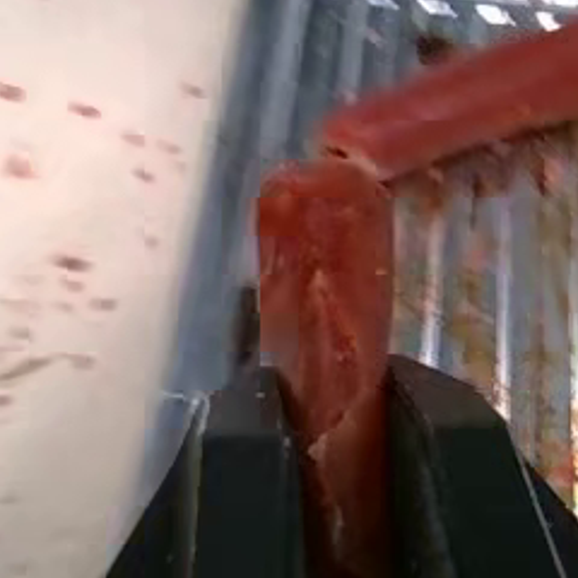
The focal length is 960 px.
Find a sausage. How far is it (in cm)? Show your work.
Location: (569, 73)
Edge pixels: (522, 40), (553, 124)
Apparent size = √((553 − 522)² + (124 − 40)²) = 90 px
Actual size ≈ 1.6 cm
Distance = focal length × actual size / apparent size = 960 × 1.6 / 90 = 17.1 cm
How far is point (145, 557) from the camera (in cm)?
7.0
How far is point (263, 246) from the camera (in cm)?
9.6
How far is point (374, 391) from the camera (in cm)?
8.4
